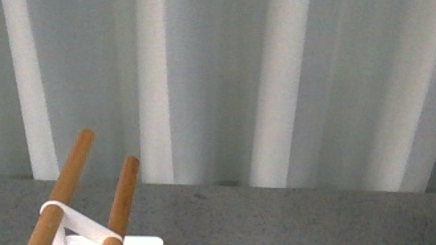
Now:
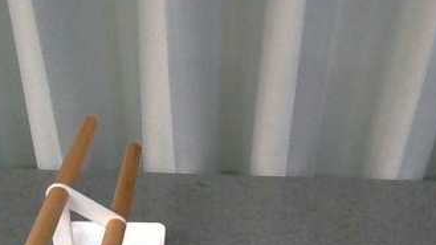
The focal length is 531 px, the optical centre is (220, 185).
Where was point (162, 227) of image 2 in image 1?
[160, 241]
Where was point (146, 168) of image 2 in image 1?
[144, 179]
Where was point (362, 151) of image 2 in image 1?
[364, 162]
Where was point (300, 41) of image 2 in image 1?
[301, 52]
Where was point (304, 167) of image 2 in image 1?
[304, 179]
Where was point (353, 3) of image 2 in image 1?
[355, 13]
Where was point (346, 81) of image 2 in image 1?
[348, 92]
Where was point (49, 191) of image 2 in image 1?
[44, 208]
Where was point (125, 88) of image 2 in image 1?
[123, 97]
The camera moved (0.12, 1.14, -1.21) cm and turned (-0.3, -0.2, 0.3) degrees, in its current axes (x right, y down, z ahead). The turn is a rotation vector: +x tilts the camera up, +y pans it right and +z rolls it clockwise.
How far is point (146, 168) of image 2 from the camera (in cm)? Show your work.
Match in image 1: (144, 179)
Lens distortion: small
Corrected for the turn = (144, 179) rotated by (0.3, 0.2, -0.3) degrees = (146, 177)
Parallax in y = 177 - 168 = 9 px, too small to triangulate
Depth ≈ 70.0 cm
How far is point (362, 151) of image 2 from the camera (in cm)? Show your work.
Match in image 1: (364, 162)
Lens distortion: small
Corrected for the turn = (364, 162) rotated by (0.3, 0.2, -0.3) degrees = (366, 158)
Parallax in y = 158 - 151 = 7 px, too small to triangulate
Depth ≈ 71.2 cm
